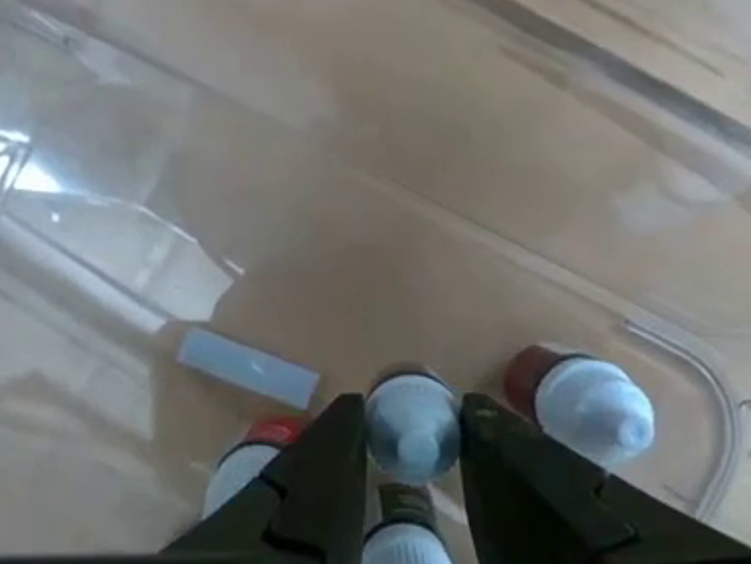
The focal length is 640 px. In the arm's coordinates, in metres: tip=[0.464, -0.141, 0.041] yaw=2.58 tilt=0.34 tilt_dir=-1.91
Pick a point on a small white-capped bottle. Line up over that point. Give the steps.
Small white-capped bottle: at (407, 563)
Where the gripper would land: (419, 418)
Error right in the picture ≈ -0.002 m
Error up in the picture ≈ -0.027 m
Picture right, in the arm's axes = (cos(yaw), sin(yaw)) = (cos(2.58), sin(2.58)) = (-0.846, 0.533)
Picture up, in the arm's axes = (-sin(yaw), cos(yaw)) = (-0.533, -0.846)
Move = error right * picture right + error up * picture up = -0.002 * (-0.846, 0.533) + (-0.027) * (-0.533, -0.846) = (0.016, 0.022) m
Goal = tip + move = (0.464, -0.141) + (0.016, 0.022) = (0.480, -0.119) m
Distance to move = sqrt(0.016^2 + 0.022^2) = 0.027 m
Lined up to begin with (within 0.02 m)? 0.027 >= 0.02, so no
